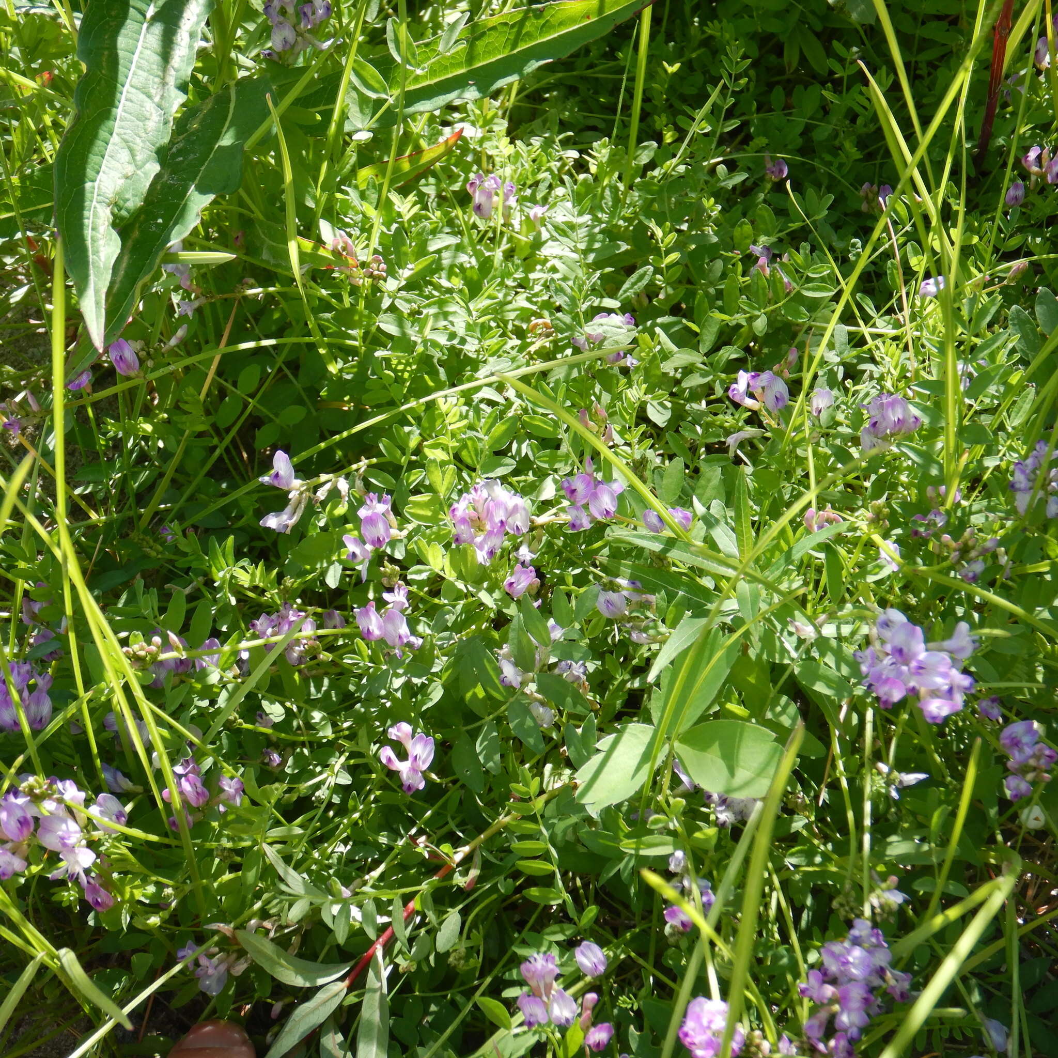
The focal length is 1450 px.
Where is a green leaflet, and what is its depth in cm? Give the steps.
Pixel: (184, 187)
Endpoints: (104, 342), (254, 77)
Apparent size = √((254 − 104)² + (342 − 77)²) = 305 px
Physical size ≈ 6.7 cm
Distance from the camera = focal length × physical size / apparent size = 1450 × 6.7 / 305 = 31.9 cm
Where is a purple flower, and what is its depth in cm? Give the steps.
Pixel: (414, 757)
Endpoints: (403, 722), (415, 790)
Apparent size = √((415 − 403)² + (790 − 722)²) = 69 px
Physical size ≈ 1.4 cm
Distance from the camera = focal length × physical size / apparent size = 1450 × 1.4 / 69 = 29.4 cm
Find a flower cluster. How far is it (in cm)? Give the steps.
Pixel: (916, 666)
Endpoints: (870, 646), (971, 689)
Apparent size = √((971 − 870)² + (689 − 646)²) = 110 px
Physical size ≈ 2.0 cm
Distance from the camera = focal length × physical size / apparent size = 1450 × 2.0 / 110 = 26.4 cm
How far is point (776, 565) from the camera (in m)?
0.298
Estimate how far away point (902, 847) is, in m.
0.287
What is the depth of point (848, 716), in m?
0.311
